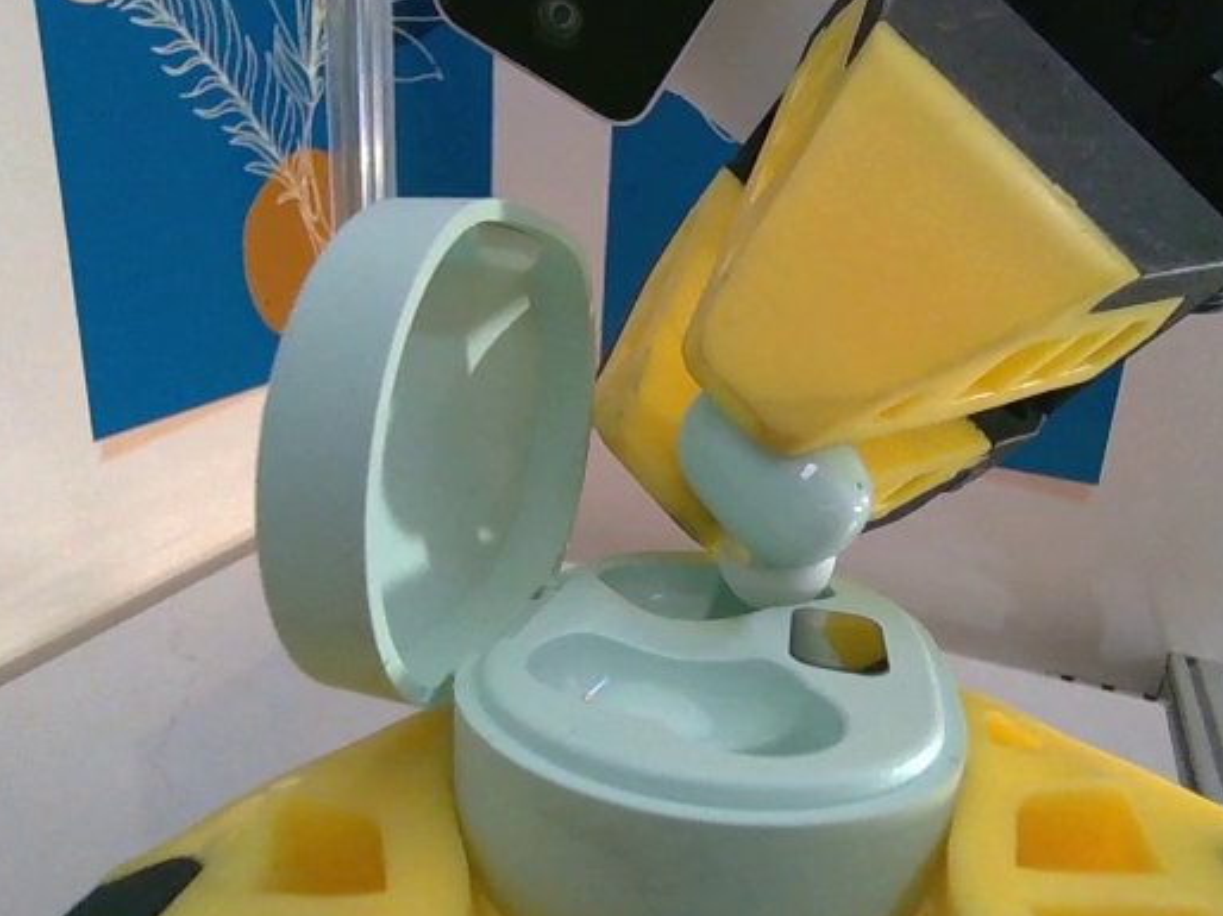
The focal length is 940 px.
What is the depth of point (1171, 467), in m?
0.688
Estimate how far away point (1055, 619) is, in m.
0.747
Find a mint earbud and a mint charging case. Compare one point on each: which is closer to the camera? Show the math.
Mint earbud: pixel (779, 512), depth ≈ 8.8 cm
Mint charging case: pixel (700, 753), depth ≈ 6.5 cm
Compare the depths: 6.5 < 8.8
Closer to the camera: mint charging case
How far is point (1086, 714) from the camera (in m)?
0.637
